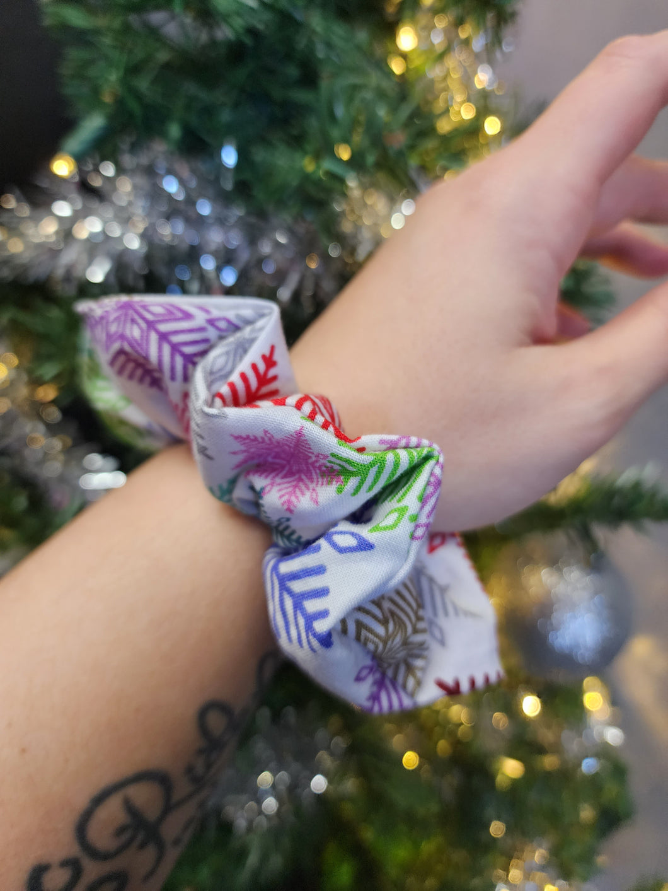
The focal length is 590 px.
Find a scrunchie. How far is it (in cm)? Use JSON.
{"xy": [308, 498], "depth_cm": 12.4}
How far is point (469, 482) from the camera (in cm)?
16.3
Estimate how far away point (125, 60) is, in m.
0.156
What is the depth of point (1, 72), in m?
0.186
